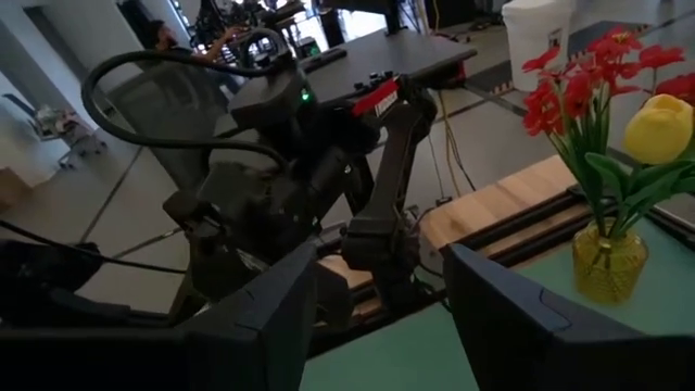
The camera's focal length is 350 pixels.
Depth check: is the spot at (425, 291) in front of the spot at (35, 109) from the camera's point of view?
yes
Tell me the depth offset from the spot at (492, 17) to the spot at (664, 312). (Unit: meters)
-3.94 m
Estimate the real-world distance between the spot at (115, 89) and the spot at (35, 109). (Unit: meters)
4.46 m
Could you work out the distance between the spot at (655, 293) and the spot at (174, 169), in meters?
1.43 m
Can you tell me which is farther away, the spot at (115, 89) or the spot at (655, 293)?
the spot at (115, 89)
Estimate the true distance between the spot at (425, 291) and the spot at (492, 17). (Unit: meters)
4.79 m
